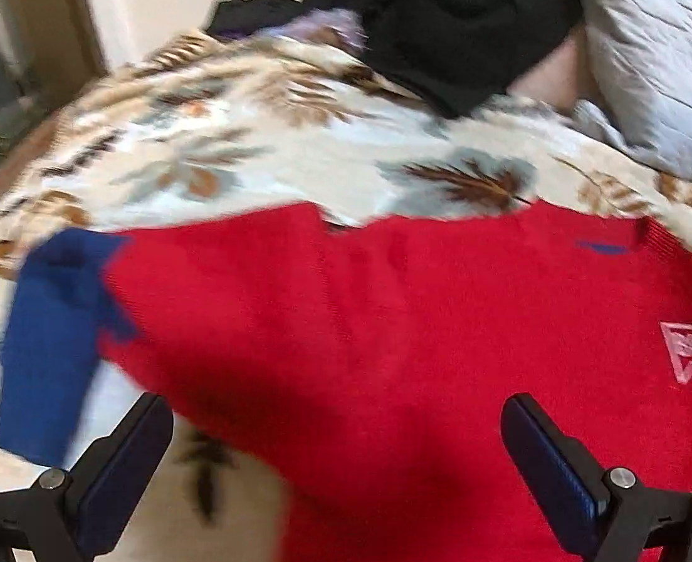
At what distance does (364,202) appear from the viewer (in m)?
0.296

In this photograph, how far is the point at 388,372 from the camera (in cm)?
17.6

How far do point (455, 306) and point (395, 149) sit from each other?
0.660 feet

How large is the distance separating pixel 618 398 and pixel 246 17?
2.700 feet

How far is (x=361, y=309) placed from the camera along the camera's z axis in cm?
19.6

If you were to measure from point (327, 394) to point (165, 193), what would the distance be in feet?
0.806

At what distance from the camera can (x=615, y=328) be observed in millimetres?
203

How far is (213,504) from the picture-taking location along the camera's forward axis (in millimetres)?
150

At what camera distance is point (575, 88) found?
42.1 centimetres

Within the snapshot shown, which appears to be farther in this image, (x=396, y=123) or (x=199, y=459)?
(x=396, y=123)

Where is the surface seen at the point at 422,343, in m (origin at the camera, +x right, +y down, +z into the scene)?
(0.039, 0.031, 0.190)

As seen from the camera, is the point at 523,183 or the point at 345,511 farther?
the point at 523,183

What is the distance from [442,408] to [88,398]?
197mm

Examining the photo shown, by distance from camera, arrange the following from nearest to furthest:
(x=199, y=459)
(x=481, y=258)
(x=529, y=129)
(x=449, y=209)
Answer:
1. (x=199, y=459)
2. (x=481, y=258)
3. (x=449, y=209)
4. (x=529, y=129)

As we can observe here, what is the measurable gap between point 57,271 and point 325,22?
55.3 cm

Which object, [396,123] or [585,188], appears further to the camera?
[396,123]

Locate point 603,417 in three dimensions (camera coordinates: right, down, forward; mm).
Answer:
(141, 73, 165)

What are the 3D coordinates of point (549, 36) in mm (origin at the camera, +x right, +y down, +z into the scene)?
(280, -334, 393)

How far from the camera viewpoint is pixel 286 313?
0.606ft

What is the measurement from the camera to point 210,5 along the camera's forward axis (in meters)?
0.749

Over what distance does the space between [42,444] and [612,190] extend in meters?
0.503

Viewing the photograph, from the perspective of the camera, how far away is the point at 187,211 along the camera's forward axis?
292 millimetres

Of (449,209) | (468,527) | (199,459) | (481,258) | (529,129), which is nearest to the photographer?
(468,527)
